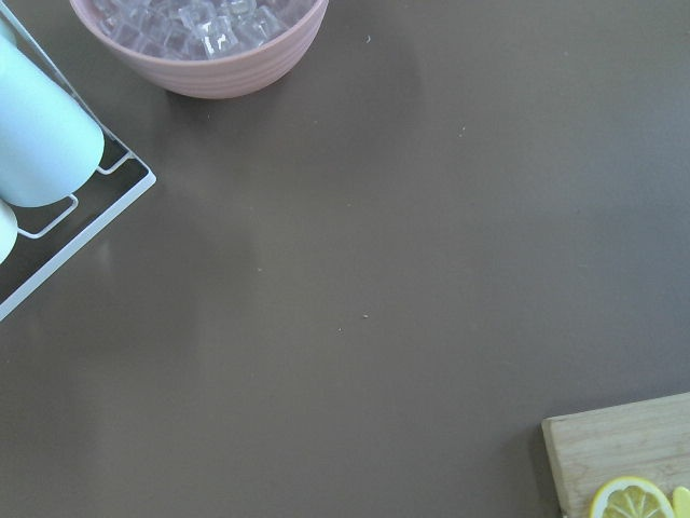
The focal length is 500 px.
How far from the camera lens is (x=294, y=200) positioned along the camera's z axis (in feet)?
1.35

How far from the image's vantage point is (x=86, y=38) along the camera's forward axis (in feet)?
1.49

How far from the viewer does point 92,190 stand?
407 mm

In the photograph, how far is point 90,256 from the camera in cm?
39.5

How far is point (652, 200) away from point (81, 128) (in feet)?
1.44

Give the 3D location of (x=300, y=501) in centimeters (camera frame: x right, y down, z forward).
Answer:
(-3.1, 16.6, 34.8)

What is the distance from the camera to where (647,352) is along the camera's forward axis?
38.3 centimetres

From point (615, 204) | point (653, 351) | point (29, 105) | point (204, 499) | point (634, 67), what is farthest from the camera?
point (634, 67)

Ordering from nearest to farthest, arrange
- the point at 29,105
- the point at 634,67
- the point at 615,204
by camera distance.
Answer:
the point at 29,105
the point at 615,204
the point at 634,67

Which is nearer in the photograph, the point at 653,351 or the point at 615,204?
the point at 653,351

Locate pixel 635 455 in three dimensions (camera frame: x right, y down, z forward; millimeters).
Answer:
(200, 134, 345)

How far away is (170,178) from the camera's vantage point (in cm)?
41.6

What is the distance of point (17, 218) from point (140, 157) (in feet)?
0.35

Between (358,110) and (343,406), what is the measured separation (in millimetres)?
249

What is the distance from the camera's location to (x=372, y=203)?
41.4 cm

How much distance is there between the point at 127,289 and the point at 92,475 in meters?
0.13

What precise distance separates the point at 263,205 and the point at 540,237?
0.23 metres

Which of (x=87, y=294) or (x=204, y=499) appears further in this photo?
(x=87, y=294)

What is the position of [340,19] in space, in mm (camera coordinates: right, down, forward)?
(-5, -225, 467)

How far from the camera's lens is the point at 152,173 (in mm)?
417

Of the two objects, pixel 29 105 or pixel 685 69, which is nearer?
pixel 29 105

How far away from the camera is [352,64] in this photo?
453 millimetres

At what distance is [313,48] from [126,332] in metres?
0.29
